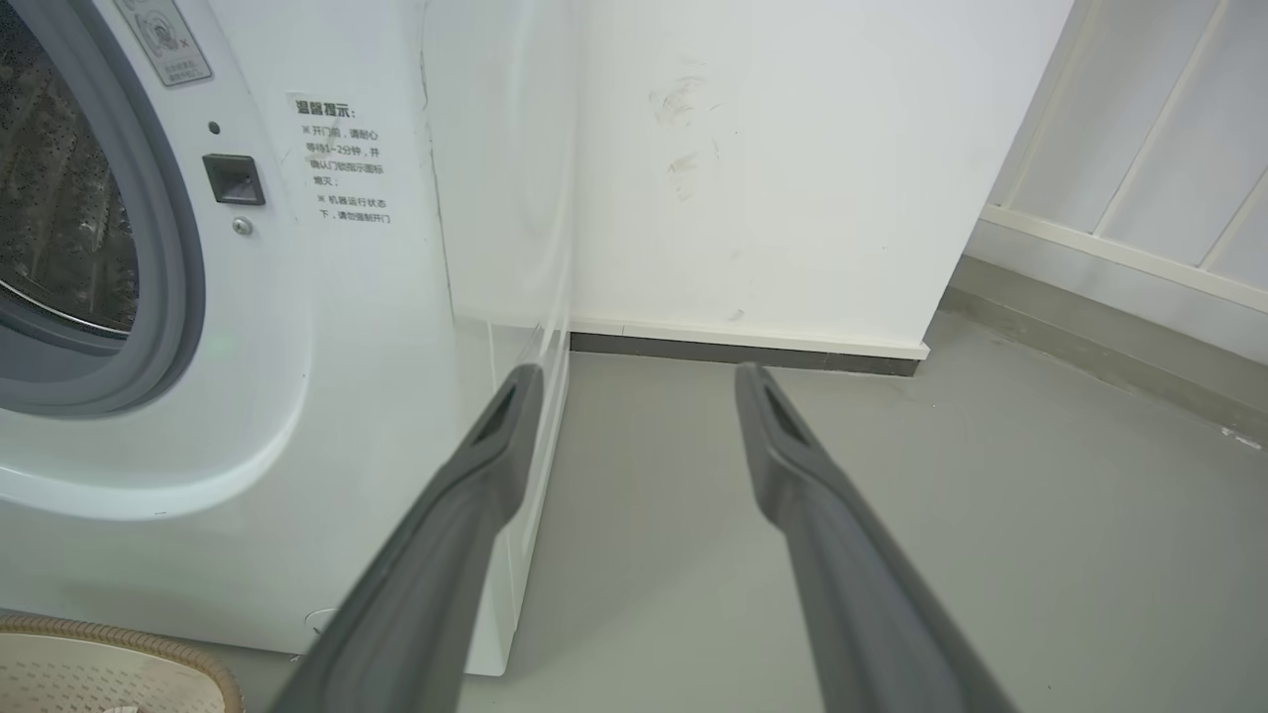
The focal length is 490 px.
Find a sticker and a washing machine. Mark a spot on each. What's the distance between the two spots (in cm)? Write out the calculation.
Sticker: pixel (341, 142), depth ≈ 19.1 cm
Washing machine: pixel (288, 159), depth ≈ 19.4 cm
Gap in the image plane ≈ 2.4 cm
Depth gap = 19.4 - 19.1 = 0.3 cm
Total distance = √(gap in the image plane² + depth gap²) = √(2.4² + 0.3²) = 2.4 cm
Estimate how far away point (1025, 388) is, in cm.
99.5
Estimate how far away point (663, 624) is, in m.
0.546
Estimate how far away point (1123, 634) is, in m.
0.557
